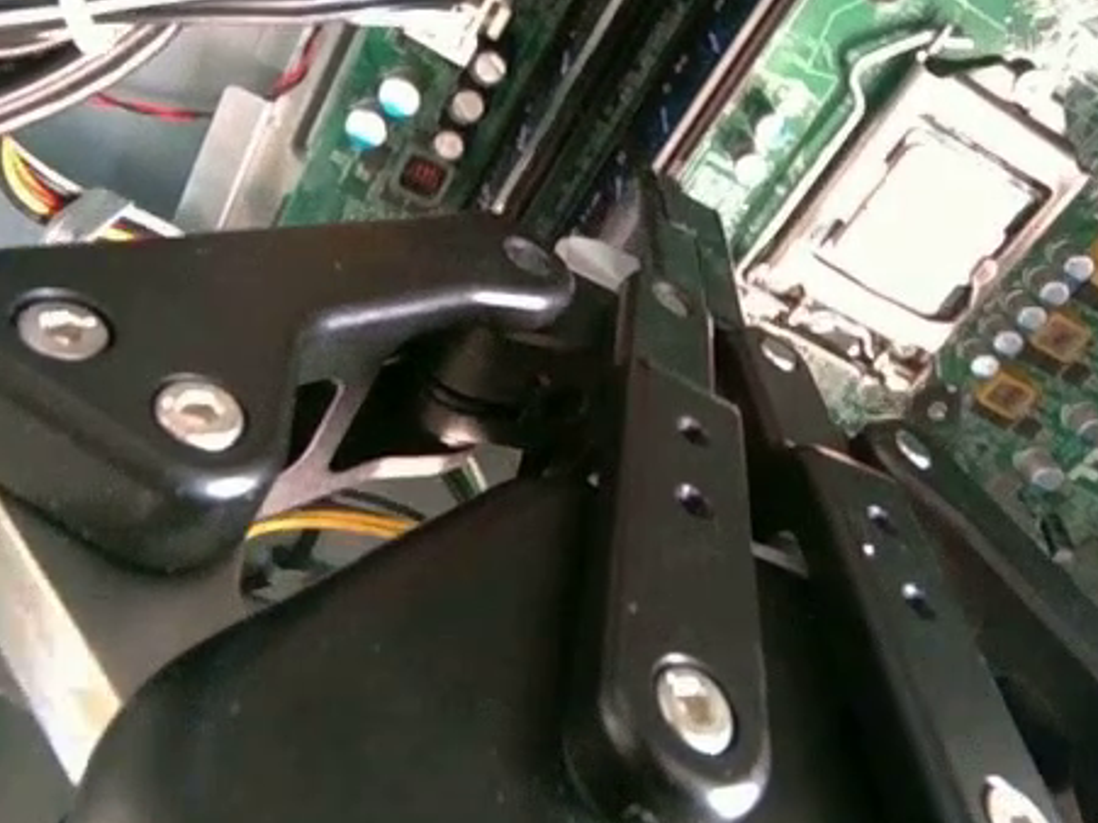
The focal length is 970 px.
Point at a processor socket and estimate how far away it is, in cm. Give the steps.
Position in the image: (943, 191)
Endpoints: (834, 311), (1012, 105)
Apparent size = sqrt((1012 - 834)**2 + (311 - 105)**2) = 272 px
Actual size ~ 5.5 cm
Depth = focal length * actual size / apparent size = 970 * 5.5 / 272 = 19.6 cm
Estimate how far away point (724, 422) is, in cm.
10.1
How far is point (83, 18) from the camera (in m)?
0.129
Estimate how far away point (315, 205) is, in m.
0.207
